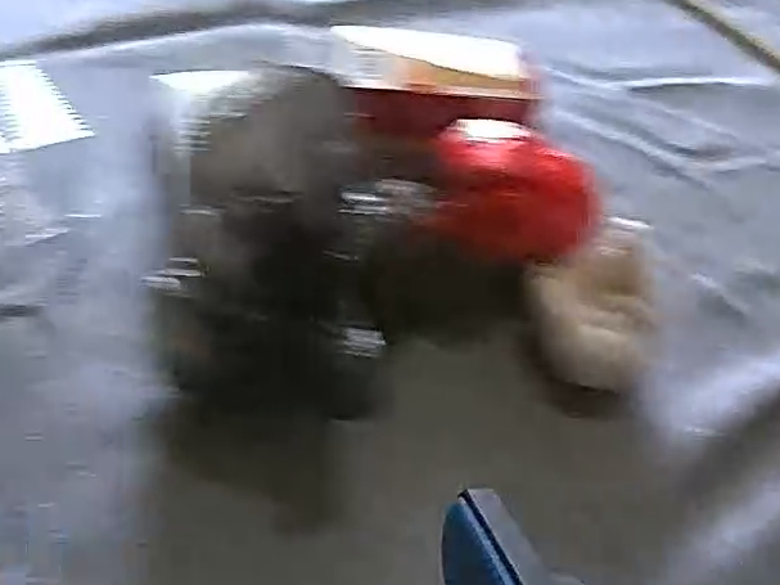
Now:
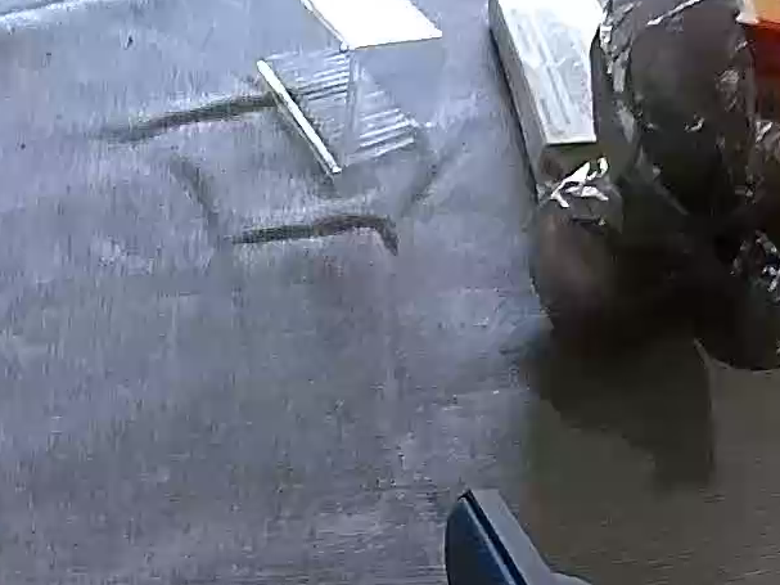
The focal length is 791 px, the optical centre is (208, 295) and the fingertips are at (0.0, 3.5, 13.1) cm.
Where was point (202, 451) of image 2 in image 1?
out of view
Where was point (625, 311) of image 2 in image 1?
[225, 377]
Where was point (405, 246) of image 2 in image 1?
[55, 329]
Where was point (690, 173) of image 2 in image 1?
[270, 245]
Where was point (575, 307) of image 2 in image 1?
[188, 376]
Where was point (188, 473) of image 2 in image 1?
out of view
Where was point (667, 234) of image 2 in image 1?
[235, 307]
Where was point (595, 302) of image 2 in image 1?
[200, 371]
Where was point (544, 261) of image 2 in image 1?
[157, 336]
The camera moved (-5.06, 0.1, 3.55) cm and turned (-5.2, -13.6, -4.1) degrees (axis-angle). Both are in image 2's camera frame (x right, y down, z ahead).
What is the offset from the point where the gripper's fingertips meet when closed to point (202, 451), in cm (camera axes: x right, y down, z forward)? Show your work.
Match in image 1: out of view, so can't triangulate
Estimated depth ≈ 21.8 cm
Right of the camera = (x - centre x) · depth / focal length = (202 - 208) · 21.8 / 791 = -0.2 cm
Down from the camera = (y - centre y) · depth / focal length = (451 - 295) · 21.8 / 791 = 4.3 cm
Offset = (right, down, depth) - fingertips = (-0.2, 4.3, 21.8) - (0.0, 3.5, 13.1) = (-0.2, 0.8, 8.7) cm
Would closing now pinch that exact spot? no
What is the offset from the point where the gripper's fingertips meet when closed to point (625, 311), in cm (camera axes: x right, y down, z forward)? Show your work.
Match in image 1: (225, 377)
Lens distortion: too large to triangulate
Estimated depth ≈ 18.6 cm
Right of the camera ≈ 10.9 cm
Down from the camera ≈ 0.4 cm
Offset = (right, down, depth) - fingertips = (10.9, 0.4, 18.6) - (0.0, 3.5, 13.1) = (10.9, -3.1, 5.5) cm
Would closing now pinch that exact spot? no
